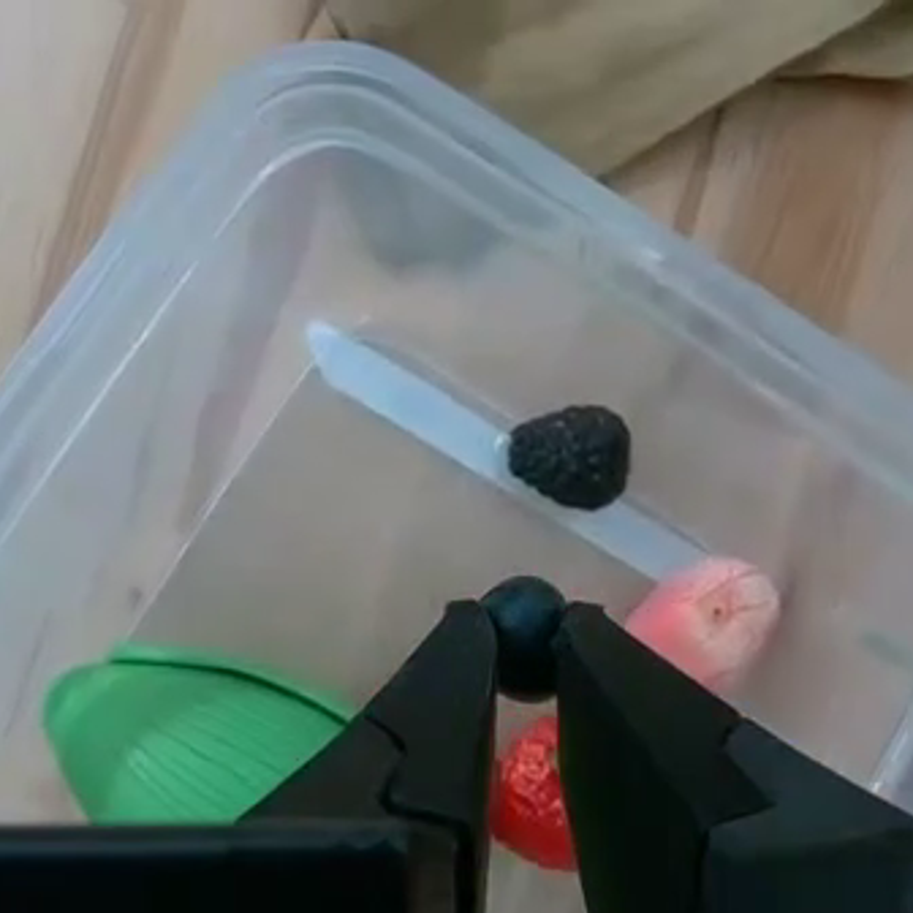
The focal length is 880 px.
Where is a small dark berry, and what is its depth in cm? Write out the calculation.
Position in the image: (523, 612)
Edge pixels: (524, 577), (524, 699)
Size in the image = 699 − 577 = 122 px
Actual size ≈ 1.5 cm
Distance from the camera = focal length × actual size / size in the image = 880 × 1.5 / 122 = 10.8 cm
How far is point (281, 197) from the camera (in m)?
0.212
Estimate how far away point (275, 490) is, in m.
0.207
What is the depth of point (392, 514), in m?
0.209
